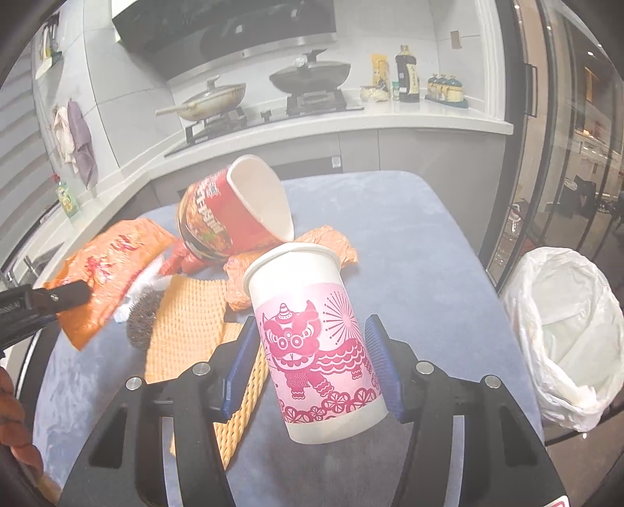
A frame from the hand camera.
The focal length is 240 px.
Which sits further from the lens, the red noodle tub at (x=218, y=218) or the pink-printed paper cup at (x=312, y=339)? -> red noodle tub
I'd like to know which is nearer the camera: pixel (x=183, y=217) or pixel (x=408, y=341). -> pixel (x=408, y=341)
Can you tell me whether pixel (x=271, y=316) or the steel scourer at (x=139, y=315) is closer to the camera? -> pixel (x=271, y=316)
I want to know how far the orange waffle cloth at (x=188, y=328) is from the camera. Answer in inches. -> 7.5
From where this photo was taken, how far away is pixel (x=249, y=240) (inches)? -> 9.5
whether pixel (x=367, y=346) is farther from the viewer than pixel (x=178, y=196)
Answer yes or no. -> no
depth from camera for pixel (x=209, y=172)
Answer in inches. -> 27.9
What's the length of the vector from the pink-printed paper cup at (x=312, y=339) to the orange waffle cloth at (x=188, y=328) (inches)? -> 6.0
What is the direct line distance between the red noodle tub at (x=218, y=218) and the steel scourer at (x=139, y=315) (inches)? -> 5.5
